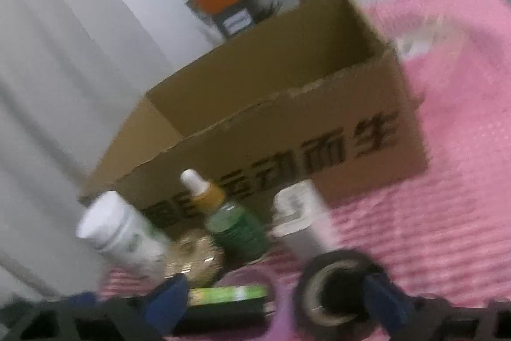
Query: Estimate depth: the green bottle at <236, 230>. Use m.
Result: 0.252 m.
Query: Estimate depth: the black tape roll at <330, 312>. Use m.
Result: 0.202 m.
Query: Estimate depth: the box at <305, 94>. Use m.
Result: 0.200 m.
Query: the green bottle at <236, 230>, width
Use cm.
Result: 3.1 cm.
